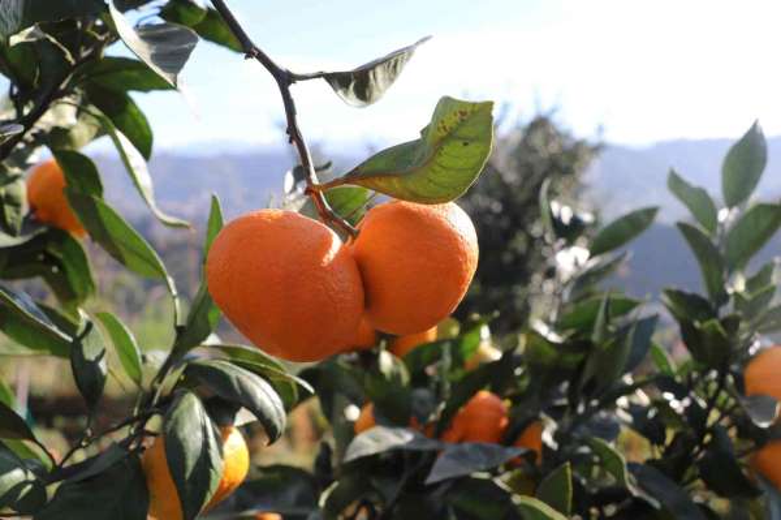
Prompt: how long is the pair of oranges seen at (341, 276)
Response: 124 millimetres

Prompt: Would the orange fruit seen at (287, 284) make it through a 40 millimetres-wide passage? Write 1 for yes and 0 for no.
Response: 0

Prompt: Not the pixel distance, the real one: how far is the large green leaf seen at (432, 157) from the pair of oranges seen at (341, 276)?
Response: 78 millimetres

